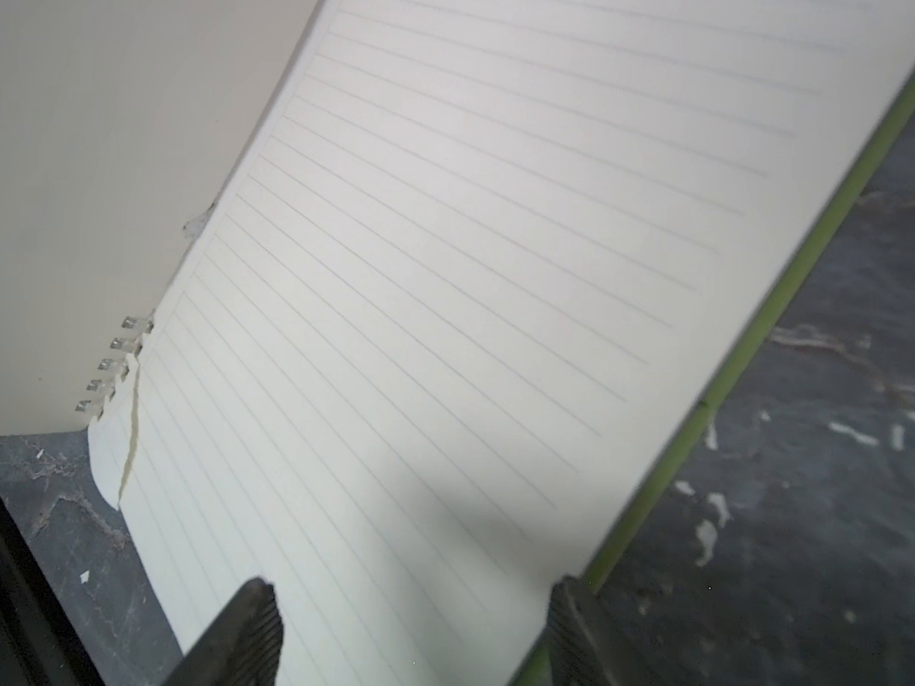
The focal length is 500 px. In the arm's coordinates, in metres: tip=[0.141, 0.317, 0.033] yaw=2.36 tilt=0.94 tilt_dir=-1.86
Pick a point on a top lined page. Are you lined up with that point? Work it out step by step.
Top lined page: at (604, 66)
Where the gripper would land, going straight down: (472, 587)
Error right in the picture ≈ 0.042 m
Error up in the picture ≈ 0.111 m
Picture right, in the arm's axes = (cos(yaw), sin(yaw)) = (cos(2.36), sin(2.36)) = (-0.710, 0.704)
Picture up, in the arm's axes = (-sin(yaw), cos(yaw)) = (-0.704, -0.710)
Move = error right × picture right + error up × picture up = 0.042 × (-0.710, 0.704) + 0.111 × (-0.704, -0.710) = (-0.108, -0.049) m
Goal = tip + move = (0.141, 0.317) + (-0.108, -0.049) = (0.033, 0.268) m
Length of the move = √((-0.108)² + (-0.049)²) = 0.119 m
Lined up (within 0.02 m)? 0.119 ≥ 0.02, so no
